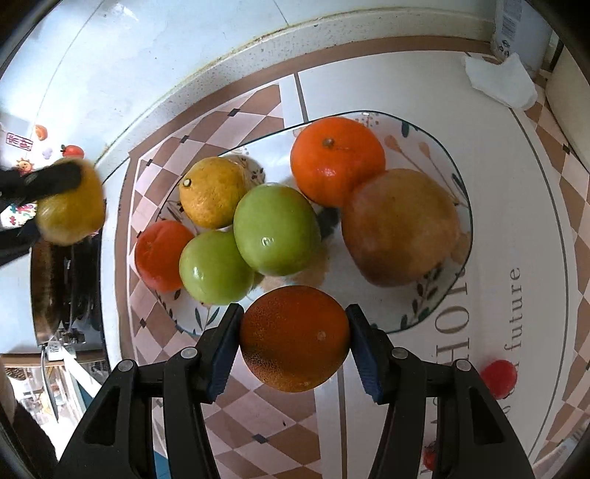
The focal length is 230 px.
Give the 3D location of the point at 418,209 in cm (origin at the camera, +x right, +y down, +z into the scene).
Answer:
(5.4, -1.7, 8.6)

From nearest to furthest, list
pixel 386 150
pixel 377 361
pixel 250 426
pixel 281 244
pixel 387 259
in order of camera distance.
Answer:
pixel 377 361
pixel 387 259
pixel 281 244
pixel 386 150
pixel 250 426

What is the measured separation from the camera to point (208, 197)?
144 millimetres

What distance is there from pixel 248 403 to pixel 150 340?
15.5cm

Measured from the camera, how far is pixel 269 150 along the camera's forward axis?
17.3 centimetres

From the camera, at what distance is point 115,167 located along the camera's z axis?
0.337m

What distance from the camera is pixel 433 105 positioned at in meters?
0.146

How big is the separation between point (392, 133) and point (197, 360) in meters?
0.175

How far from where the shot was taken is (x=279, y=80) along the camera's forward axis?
210 mm

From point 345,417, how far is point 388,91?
288 mm

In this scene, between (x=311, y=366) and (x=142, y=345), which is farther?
(x=142, y=345)

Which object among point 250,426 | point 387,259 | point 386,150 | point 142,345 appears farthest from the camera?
point 142,345

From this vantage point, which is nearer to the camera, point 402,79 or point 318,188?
point 318,188

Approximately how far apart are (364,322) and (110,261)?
1.308 feet

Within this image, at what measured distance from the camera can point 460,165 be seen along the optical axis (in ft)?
0.442

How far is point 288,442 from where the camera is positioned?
0.504 ft

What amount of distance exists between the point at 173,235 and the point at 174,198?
62mm

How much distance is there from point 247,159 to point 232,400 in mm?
224

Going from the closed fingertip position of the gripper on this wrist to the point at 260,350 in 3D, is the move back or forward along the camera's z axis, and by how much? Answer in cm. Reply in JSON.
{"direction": "back", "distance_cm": 4.6}

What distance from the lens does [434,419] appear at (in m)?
0.115

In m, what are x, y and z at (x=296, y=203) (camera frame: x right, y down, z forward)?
(0.002, -0.026, 0.126)

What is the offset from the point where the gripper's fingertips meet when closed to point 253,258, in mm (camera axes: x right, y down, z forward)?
(-25, -32, 2)

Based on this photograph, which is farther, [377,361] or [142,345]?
[142,345]

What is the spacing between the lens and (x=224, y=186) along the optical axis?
0.479 ft

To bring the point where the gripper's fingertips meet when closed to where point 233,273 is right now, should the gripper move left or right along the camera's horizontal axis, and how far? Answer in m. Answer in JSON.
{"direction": "left", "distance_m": 0.039}

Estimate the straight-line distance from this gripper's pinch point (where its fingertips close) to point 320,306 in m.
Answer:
0.045

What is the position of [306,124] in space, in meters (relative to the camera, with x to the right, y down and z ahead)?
(0.010, -0.098, 0.157)
